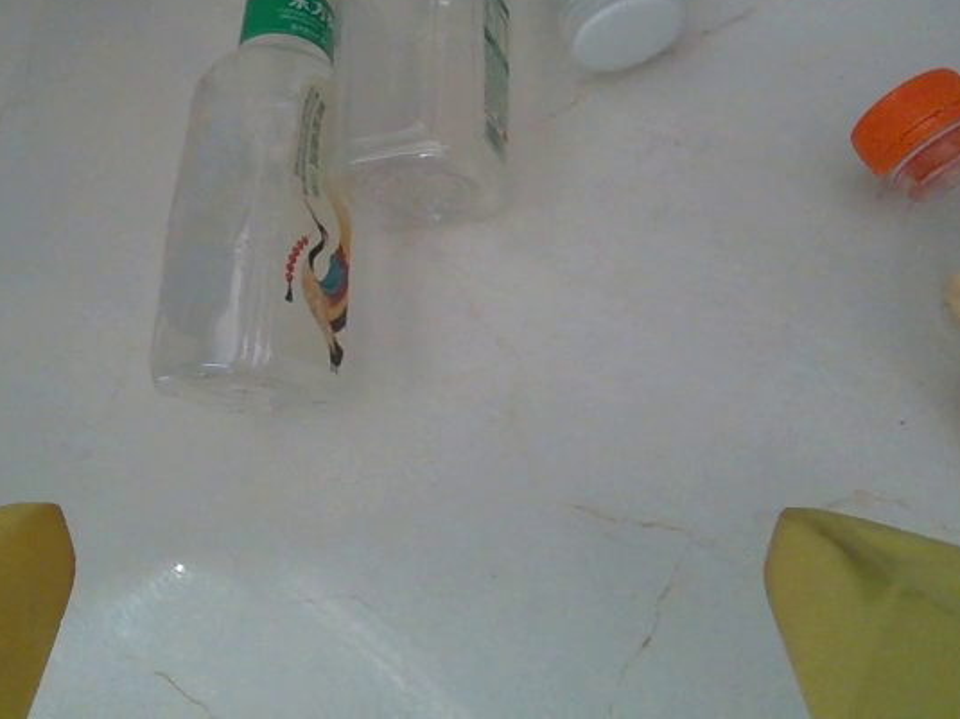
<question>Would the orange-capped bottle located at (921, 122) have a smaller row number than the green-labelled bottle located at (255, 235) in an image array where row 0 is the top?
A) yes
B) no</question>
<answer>A) yes</answer>
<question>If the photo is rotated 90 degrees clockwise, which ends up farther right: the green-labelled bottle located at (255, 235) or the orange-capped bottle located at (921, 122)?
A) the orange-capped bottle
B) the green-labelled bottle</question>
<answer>A) the orange-capped bottle</answer>
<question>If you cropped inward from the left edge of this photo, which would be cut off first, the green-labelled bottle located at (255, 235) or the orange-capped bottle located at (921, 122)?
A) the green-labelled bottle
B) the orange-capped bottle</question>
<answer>A) the green-labelled bottle</answer>
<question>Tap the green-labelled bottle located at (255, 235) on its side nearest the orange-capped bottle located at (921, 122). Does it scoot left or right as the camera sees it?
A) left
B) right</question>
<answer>A) left</answer>
